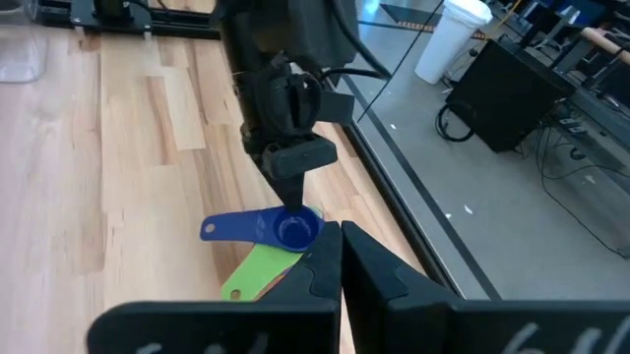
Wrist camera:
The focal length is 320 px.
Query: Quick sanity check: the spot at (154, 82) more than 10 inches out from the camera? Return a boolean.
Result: True
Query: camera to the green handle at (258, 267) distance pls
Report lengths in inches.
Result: 13 inches.
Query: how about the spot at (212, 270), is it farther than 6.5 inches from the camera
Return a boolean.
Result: True
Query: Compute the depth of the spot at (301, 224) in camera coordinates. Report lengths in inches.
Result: 14 inches.
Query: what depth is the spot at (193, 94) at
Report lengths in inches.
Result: 22 inches.
